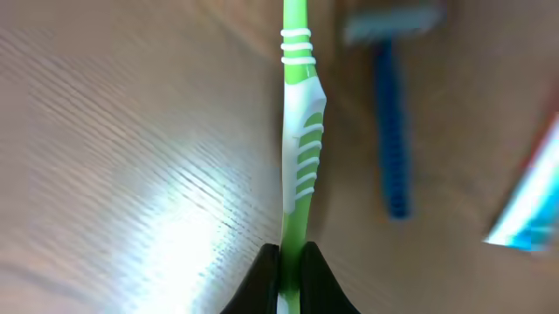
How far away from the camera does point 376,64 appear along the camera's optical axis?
15.5 cm

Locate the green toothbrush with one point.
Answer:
(297, 131)

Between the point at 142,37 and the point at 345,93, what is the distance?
11.4 centimetres

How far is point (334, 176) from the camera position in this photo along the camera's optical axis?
0.167m

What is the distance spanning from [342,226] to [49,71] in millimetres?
187

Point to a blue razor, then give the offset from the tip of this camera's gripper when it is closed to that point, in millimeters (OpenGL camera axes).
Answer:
(390, 131), offset (63, 49, -66)

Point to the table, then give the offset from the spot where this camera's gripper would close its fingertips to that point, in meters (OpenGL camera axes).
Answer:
(131, 174), offset (-0.086, 0.024, -0.068)

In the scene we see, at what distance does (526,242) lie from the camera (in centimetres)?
17.6

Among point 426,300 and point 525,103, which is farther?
point 426,300

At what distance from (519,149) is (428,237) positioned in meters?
0.075

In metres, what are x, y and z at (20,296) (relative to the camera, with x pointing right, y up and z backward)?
(-0.163, -0.087, -0.176)

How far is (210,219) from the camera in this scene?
170 millimetres

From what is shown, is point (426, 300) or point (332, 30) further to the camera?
point (426, 300)

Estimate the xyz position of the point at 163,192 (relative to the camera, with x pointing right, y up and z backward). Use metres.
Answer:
(-0.069, -0.020, -0.166)

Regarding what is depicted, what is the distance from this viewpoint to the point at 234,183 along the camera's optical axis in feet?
0.545

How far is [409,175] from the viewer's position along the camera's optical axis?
16.8 centimetres

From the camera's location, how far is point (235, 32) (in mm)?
151

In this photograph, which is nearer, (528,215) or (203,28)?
(203,28)

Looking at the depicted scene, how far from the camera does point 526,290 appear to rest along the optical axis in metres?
0.184

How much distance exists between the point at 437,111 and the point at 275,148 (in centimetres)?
9.5
